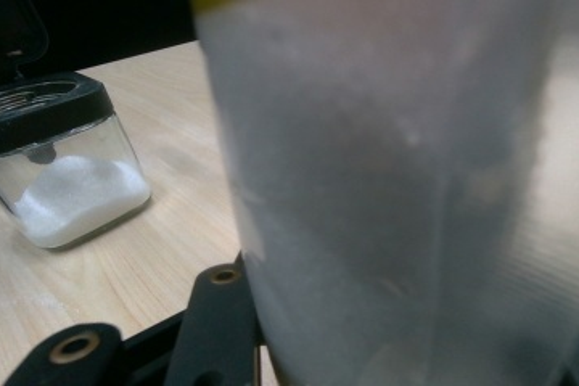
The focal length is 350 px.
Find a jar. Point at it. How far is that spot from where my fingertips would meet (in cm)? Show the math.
Where the fingertips would meet: at (358, 219), depth ~ 11.2 cm
Jar: at (69, 184), depth ~ 19.9 cm
Forward = object depth - fingertip depth = 19.9 - 11.2 = 8.7 cm
Right of the fingertips ~ -15.8 cm
Down from the fingertips ~ -1.4 cm
Total distance = sqrt(forward**2 + right**2 + down**2) = sqrt(8.7**2 + (-15.8)**2 + (-1.4)**2) = 18.1 cm
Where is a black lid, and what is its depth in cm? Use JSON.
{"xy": [44, 106], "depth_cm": 17.4}
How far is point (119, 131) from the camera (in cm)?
21.0
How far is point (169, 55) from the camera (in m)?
0.557
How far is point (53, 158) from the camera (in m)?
0.187
